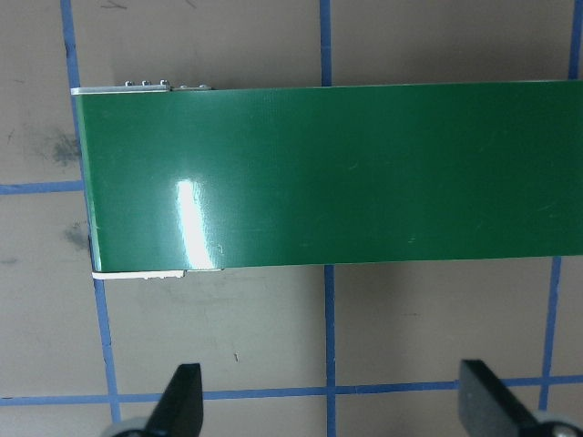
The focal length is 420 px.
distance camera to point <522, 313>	17.9in.
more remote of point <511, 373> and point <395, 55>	Point <511, 373>.
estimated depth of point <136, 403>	18.4in.
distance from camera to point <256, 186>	14.2in.
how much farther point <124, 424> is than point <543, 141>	4.4in.
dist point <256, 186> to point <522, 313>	12.7in.
